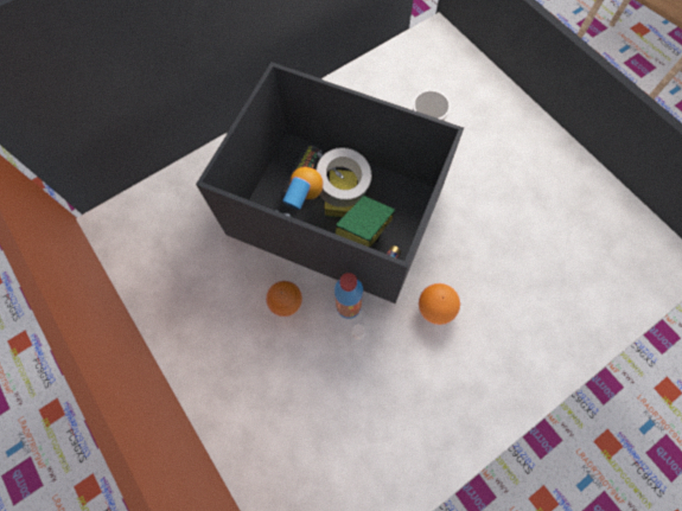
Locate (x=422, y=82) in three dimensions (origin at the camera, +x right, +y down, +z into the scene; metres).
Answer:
(0.206, -0.435, 1.191)

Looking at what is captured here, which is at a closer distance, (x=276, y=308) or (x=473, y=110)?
(x=276, y=308)

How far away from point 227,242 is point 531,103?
0.805m

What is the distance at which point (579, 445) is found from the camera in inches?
61.05

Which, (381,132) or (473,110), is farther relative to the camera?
(473,110)

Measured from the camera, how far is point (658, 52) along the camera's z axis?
2.155 metres

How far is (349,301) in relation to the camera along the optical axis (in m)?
0.860

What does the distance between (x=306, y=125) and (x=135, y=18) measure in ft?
1.273

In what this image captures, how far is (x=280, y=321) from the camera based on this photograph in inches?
38.20

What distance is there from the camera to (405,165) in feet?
3.443

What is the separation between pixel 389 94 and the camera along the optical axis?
1179 mm

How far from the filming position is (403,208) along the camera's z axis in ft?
3.471

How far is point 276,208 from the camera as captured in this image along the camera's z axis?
1.064m

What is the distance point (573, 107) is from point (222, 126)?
2.899ft

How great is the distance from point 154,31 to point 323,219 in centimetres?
51.2

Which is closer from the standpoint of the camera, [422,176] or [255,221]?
[255,221]

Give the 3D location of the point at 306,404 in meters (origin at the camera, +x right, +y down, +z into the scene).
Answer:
(-0.066, 0.288, 0.909)
